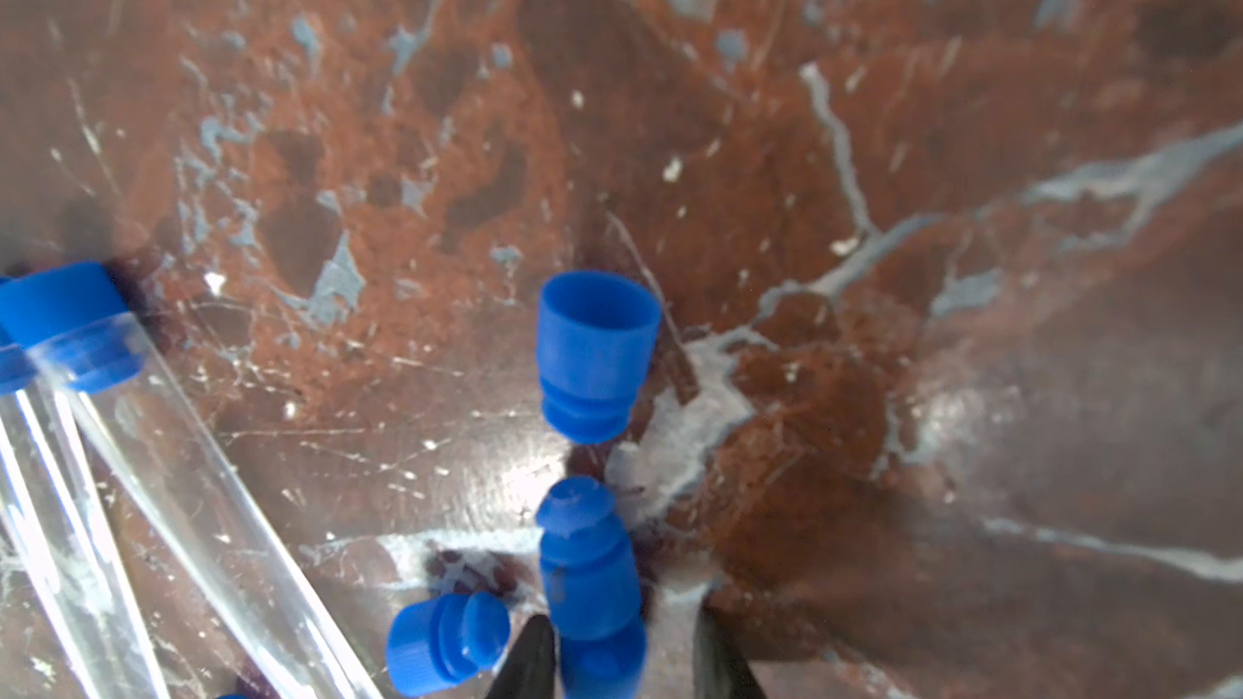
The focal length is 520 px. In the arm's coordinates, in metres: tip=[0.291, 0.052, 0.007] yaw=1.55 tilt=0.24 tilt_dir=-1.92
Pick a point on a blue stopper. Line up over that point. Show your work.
Blue stopper: pixel (599, 318)
Going straight down, the gripper lands at: (623, 636)
Gap right in the picture ~ 0.000 m
Gap up in the picture ~ 0.061 m
Picture right, in the arm's axes = (cos(yaw), sin(yaw)) = (cos(1.55), sin(1.55)) = (0.021, 1.000)
Picture up, in the arm's axes = (-sin(yaw), cos(yaw)) = (-1.000, 0.021)
Move = gap right * picture right + gap up * picture up = 0.000 * (0.021, 1.000) + 0.061 * (-1.000, 0.021) = (-0.061, 0.001) m
New position = tip + move = (0.291, 0.052) + (-0.061, 0.001) = (0.230, 0.053) m
Length of the move = sqrt((-0.061)**2 + 0.001**2) = 0.061 m
Lined up to begin with (within 0.02 m)? 0.061 >= 0.02, so no
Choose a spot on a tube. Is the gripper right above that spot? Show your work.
Tube: pixel (63, 311)
Going straight down, the gripper lands at: (623, 636)
Gap right in the picture ~ -0.098 m
Gap up in the picture ~ 0.054 m
Picture right, in the arm's axes = (cos(yaw), sin(yaw)) = (cos(1.55), sin(1.55)) = (0.021, 1.000)
Picture up, in the arm's axes = (-sin(yaw), cos(yaw)) = (-1.000, 0.021)
Move = gap right * picture right + gap up * picture up = -0.098 * (0.021, 1.000) + 0.054 * (-1.000, 0.021) = (-0.056, -0.097) m
New position = tip + move = (0.291, 0.052) + (-0.056, -0.097) = (0.235, -0.045) m
Length of the move = sqrt((-0.056)**2 + (-0.097)**2) = 0.112 m
Lined up (within 0.02 m)? 0.112 >= 0.02, so no
